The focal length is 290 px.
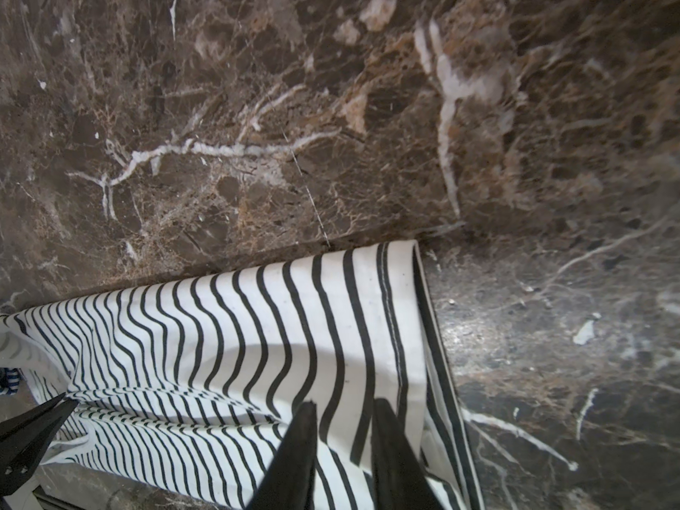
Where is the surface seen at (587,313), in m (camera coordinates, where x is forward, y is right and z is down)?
(0.114, 0.100, 0.022)

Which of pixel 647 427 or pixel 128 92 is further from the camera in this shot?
pixel 128 92

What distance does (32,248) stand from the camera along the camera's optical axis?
281 millimetres

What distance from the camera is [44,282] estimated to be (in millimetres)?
292

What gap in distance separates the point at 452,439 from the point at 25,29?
1.181ft

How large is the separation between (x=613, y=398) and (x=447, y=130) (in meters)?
0.127

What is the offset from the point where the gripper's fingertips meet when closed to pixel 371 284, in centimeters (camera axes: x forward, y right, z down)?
(3.9, 1.3, -3.7)

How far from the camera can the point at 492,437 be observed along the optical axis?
147mm

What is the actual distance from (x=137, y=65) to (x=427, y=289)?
20.0 cm

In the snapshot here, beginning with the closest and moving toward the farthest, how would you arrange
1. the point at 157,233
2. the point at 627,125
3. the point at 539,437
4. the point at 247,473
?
the point at 627,125 < the point at 539,437 < the point at 157,233 < the point at 247,473

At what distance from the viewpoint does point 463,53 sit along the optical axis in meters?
0.105

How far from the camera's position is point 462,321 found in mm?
136

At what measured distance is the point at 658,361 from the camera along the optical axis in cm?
11.0

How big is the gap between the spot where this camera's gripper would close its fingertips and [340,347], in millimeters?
60

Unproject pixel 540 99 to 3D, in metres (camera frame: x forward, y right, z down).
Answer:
(0.101, 0.072, -0.052)

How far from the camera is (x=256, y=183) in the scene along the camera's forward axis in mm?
158

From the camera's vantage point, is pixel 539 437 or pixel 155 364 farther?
pixel 155 364

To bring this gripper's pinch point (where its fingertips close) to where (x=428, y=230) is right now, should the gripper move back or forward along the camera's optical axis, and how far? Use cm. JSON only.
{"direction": "forward", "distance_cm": 3.4}

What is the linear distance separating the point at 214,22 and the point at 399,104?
0.329 ft

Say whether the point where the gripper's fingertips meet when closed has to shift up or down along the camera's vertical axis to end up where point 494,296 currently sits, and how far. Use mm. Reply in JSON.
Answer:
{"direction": "up", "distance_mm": 33}

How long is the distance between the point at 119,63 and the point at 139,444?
0.329 m

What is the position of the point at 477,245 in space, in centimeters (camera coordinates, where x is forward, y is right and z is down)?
(12.3, 6.0, -0.4)

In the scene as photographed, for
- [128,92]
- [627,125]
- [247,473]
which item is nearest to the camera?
[627,125]

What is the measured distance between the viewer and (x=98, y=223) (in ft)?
0.743

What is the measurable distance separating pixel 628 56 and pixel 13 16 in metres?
0.342

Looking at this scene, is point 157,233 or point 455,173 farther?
point 157,233

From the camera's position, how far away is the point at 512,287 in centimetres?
12.3
